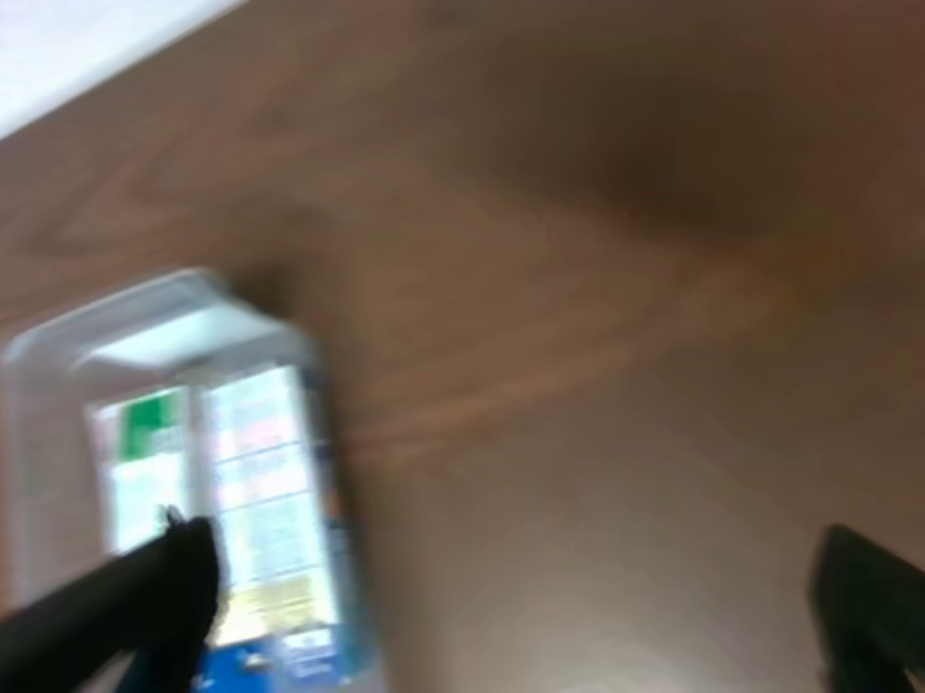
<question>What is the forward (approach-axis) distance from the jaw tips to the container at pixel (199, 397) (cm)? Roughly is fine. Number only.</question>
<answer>23</answer>
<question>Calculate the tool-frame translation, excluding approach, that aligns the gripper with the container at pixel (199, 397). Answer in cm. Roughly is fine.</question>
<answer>left 18 and down 10</answer>
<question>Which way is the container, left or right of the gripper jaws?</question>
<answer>left</answer>
